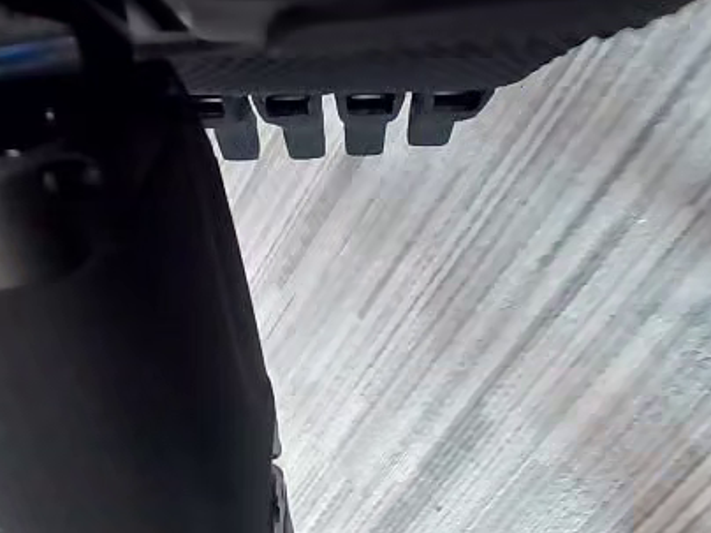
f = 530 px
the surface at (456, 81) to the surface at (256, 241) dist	63 cm
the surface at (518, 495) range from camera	54 cm
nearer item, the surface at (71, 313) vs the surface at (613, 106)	the surface at (71, 313)
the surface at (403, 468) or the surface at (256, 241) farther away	the surface at (256, 241)
